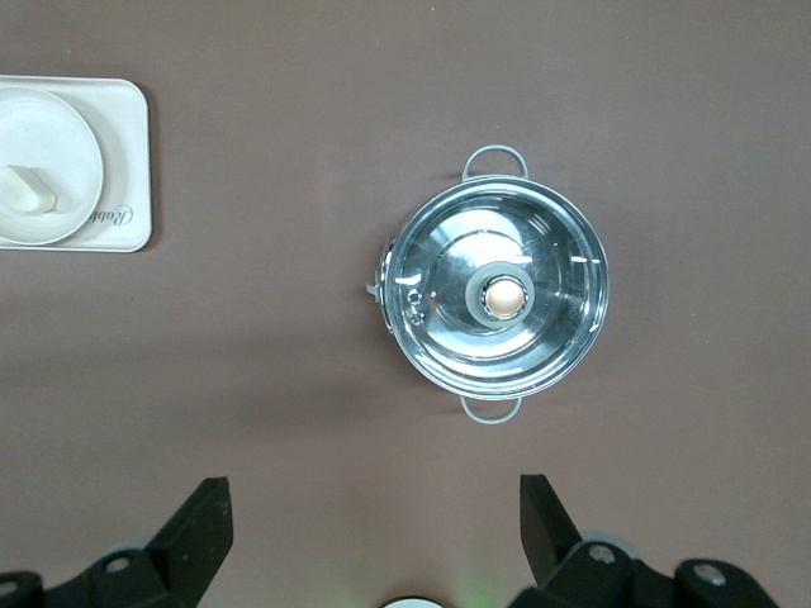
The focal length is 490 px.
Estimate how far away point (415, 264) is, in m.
0.581
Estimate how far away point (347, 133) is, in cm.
63.5
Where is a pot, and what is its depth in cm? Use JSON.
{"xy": [491, 285], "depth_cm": 47.9}
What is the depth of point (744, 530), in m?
0.697
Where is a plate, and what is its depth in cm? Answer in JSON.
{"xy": [46, 138], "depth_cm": 63.9}
